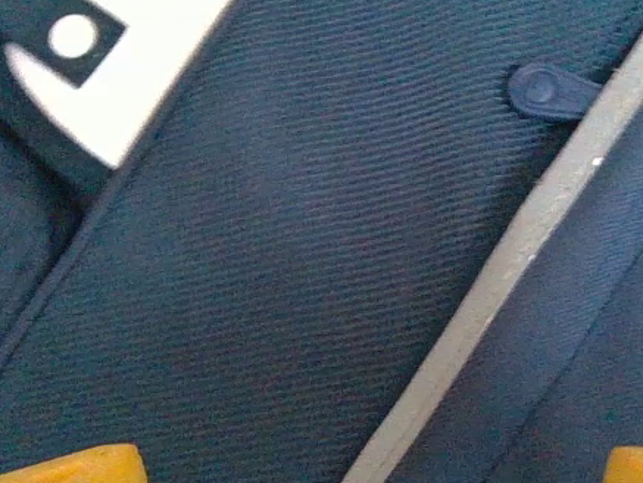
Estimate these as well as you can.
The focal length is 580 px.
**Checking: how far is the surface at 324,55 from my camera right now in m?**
0.156 m.

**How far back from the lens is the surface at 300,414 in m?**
0.139 m.

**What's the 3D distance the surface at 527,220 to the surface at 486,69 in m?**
0.040 m.

